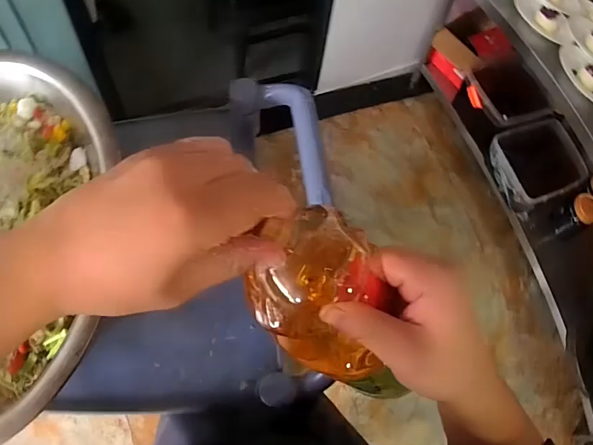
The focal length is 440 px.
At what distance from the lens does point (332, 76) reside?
1.891 m

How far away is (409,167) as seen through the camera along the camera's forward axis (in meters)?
1.970

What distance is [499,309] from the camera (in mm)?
1722

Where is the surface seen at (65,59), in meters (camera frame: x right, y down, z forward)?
(-0.700, -0.520, 1.174)

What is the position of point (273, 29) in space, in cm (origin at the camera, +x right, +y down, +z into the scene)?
(-8.0, -85.0, 181.9)

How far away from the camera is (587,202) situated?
1494mm

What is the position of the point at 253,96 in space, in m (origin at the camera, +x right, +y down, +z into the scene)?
(-0.064, -0.201, 0.683)

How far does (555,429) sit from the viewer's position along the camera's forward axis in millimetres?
1592

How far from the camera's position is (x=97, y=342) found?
57.1cm

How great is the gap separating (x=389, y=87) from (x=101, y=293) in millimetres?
2149

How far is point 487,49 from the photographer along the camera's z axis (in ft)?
5.561

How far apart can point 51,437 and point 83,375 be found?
1.147m

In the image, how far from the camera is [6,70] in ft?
1.931

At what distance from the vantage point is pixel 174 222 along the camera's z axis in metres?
0.187
